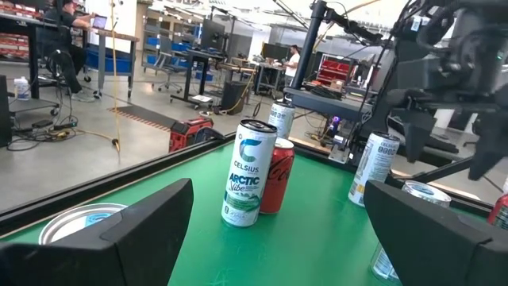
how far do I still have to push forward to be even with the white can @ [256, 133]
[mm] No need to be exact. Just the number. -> 222
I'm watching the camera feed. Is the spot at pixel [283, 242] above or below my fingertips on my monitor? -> below
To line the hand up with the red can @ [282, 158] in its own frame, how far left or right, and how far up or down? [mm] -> 30 to the right, 100 down
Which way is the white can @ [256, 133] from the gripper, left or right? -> left
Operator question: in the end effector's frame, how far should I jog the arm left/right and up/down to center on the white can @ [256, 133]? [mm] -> 10 to the left, 44 down
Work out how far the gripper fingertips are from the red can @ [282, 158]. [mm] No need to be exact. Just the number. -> 291
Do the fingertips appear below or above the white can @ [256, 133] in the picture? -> below
